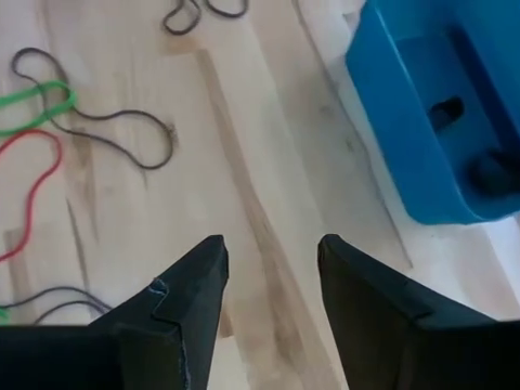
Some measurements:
Which way should you move, and how far in each direction, so you point directly at the smooth blue basket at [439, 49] (inches)? No need to be exact.
right 7 inches, up 3 inches

What's the along-axis gap between the gripper tips and the smooth blue basket (inches)? No need to be exact.
10 inches

